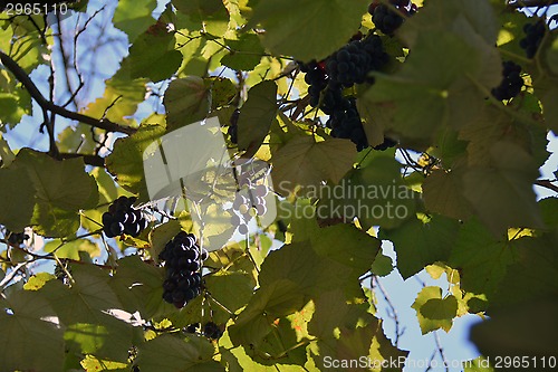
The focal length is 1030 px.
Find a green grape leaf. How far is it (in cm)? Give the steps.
Position in the image: (433, 88)
Endpoints: (367, 124), (494, 53)
Size in the image = sqrt((494 - 367)^2 + (124 - 53)^2) = 145 px
Real size: about 13.6 cm
Depth = focal length * real size / size in the image = 1030 * 13.6 / 145 = 96.6 cm
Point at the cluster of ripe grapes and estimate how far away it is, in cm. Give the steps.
Position in the image: (343, 78)
Endpoints: (332, 135), (355, 38)
Size in the image = sqrt((355 - 332)^2 + (135 - 38)^2) = 100 px
Real size: about 12.5 cm
Depth = focal length * real size / size in the image = 1030 * 12.5 / 100 = 128.8 cm
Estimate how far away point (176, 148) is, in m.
1.407
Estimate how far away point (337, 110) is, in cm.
132.3
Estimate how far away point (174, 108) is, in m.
1.410
